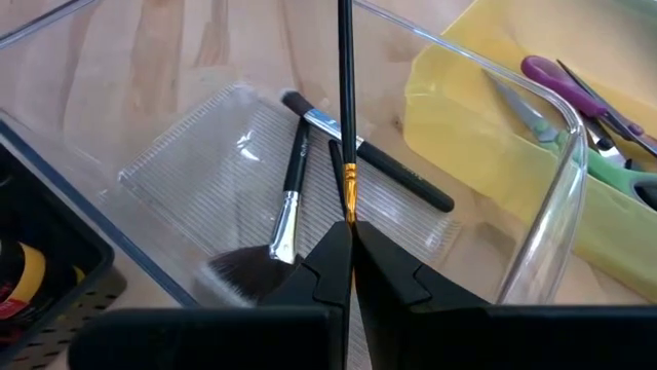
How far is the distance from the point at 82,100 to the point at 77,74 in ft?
0.106

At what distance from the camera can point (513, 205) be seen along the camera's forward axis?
220 mm

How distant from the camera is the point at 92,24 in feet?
1.033

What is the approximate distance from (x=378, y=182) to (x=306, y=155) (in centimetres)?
5.5

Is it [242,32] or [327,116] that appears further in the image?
[242,32]

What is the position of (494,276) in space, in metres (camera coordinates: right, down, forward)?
(0.104, 0.058, 0.207)

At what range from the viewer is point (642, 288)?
7.79 inches

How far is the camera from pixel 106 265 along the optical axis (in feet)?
0.503

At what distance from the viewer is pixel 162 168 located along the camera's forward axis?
239mm

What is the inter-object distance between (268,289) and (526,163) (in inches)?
6.57

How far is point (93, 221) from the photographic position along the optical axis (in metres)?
0.218

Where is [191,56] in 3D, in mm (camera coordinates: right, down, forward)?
(-121, -114, 297)

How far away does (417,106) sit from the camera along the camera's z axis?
0.221 metres

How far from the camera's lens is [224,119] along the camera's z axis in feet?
0.860

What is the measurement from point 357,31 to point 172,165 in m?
0.208

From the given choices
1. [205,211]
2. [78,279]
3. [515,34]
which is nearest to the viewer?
[78,279]

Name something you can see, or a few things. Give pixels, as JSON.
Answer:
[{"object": "gold ferrule", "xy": [350, 189]}, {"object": "clear plastic tray", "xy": [534, 236]}]

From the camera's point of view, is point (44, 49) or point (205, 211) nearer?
point (205, 211)
